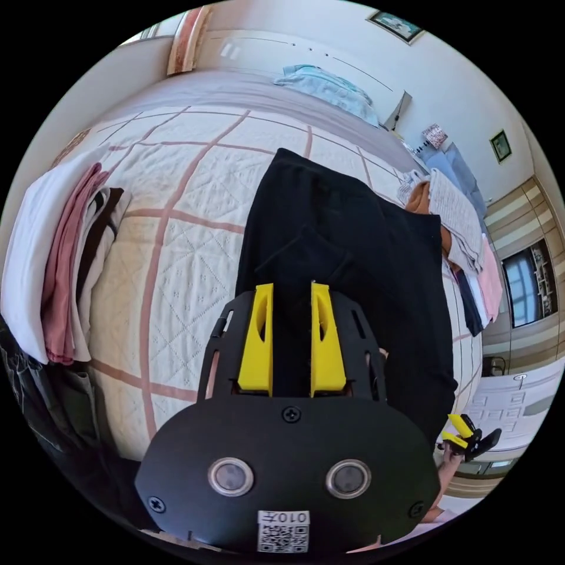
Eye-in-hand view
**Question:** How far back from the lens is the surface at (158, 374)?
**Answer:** The camera is 12.5 centimeters from the surface at (158, 374).

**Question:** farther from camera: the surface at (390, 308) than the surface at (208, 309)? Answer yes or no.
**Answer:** Yes.

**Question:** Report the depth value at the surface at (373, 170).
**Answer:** It's 38.5 centimeters away.

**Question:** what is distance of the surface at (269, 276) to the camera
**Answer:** 17.8 centimeters.

